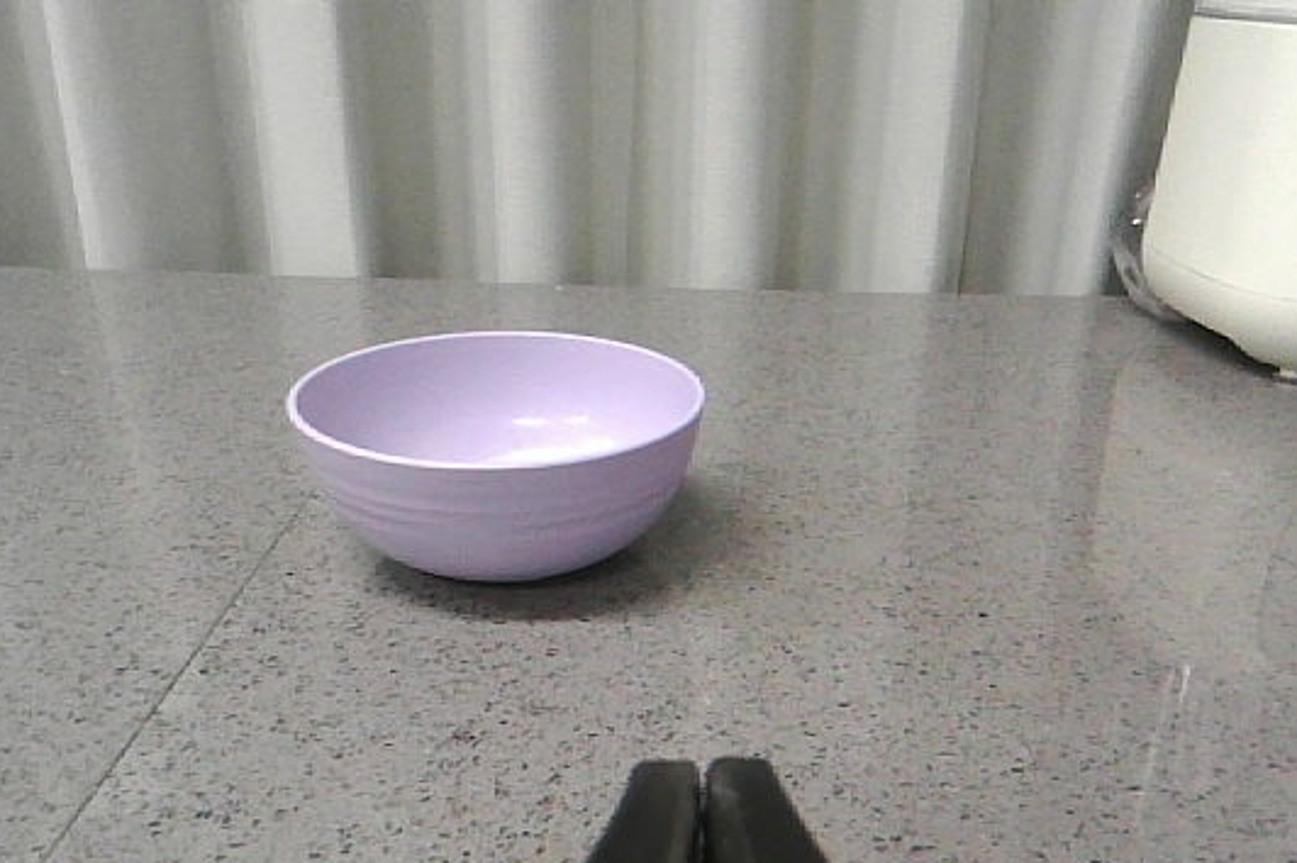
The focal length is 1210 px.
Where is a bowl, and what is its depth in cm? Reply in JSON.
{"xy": [444, 498], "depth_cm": 34.3}
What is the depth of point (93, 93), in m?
0.722
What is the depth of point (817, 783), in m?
0.305
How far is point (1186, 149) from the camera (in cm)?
64.7
